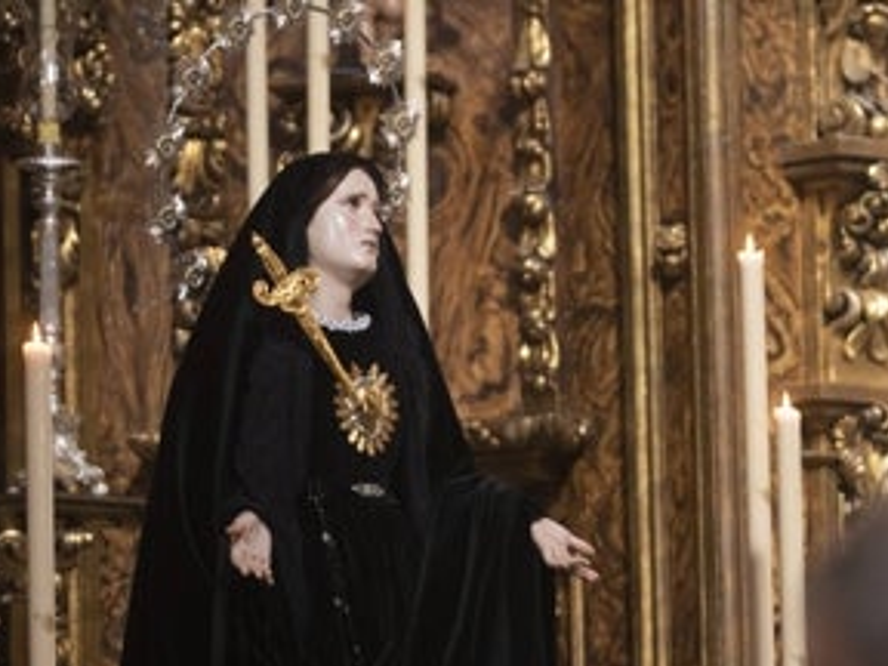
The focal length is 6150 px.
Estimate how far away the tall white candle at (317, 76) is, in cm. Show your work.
Opposite edges: (318, 0), (320, 152)
Actual span ≈ 26.8 cm
Apparent span = √((320 − 318)² + (152 − 0)²) = 152 px
Depth = focal length × actual span / apparent span = 6150 × 26.8 / 152 = 1084.3 cm
